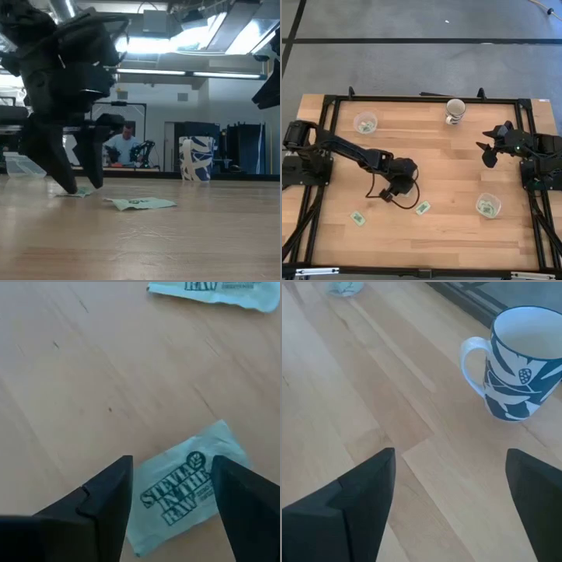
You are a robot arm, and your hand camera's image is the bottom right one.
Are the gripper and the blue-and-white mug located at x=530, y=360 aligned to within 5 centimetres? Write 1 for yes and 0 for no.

0

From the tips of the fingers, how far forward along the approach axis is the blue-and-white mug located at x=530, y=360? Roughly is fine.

13 centimetres.

